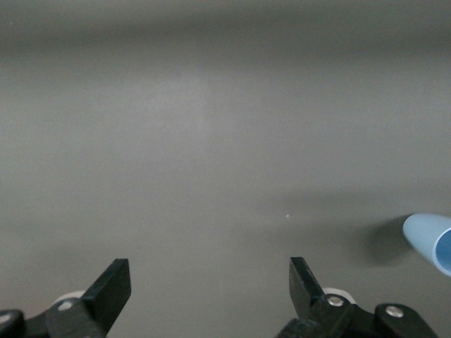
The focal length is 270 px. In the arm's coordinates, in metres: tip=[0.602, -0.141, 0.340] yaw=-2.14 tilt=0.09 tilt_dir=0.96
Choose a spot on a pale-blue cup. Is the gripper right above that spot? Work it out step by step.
Pale-blue cup: at (426, 232)
Spot straight below the gripper: (238, 189)
Gap right in the image ≈ 0.291 m
Gap up in the image ≈ -0.058 m
Image right, in the arm's axes = (cos(yaw), sin(yaw)) = (cos(-2.14), sin(-2.14)) = (-0.539, -0.842)
Image up, in the arm's axes = (-sin(yaw), cos(yaw)) = (0.842, -0.539)
Move = gap right * image right + gap up * image up = 0.291 * (-0.539, -0.842) + (-0.058) * (0.842, -0.539) = (-0.206, -0.214) m
New position = tip + move = (0.602, -0.141) + (-0.206, -0.214) = (0.396, -0.355) m
Length of the move = sqrt((-0.206)^2 + (-0.214)^2) = 0.297 m
Lined up (within 0.02 m)? 0.297 >= 0.02, so no
